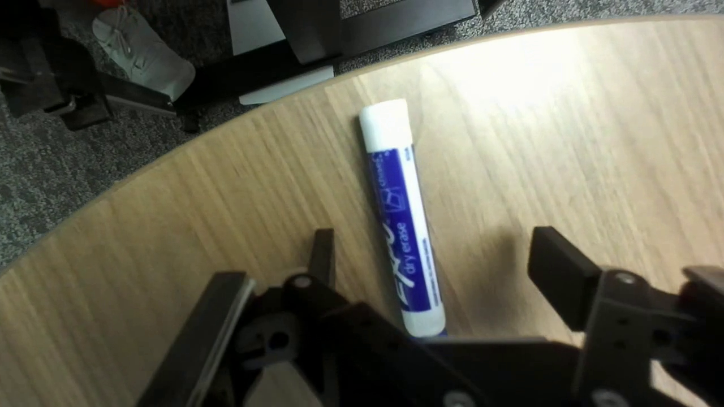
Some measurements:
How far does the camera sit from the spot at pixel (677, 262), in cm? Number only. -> 18.8
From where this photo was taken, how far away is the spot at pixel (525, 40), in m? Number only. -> 0.174
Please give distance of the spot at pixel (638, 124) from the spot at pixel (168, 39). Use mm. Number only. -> 948
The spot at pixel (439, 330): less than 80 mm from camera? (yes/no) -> No.
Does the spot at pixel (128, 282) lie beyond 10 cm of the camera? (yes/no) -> Yes.
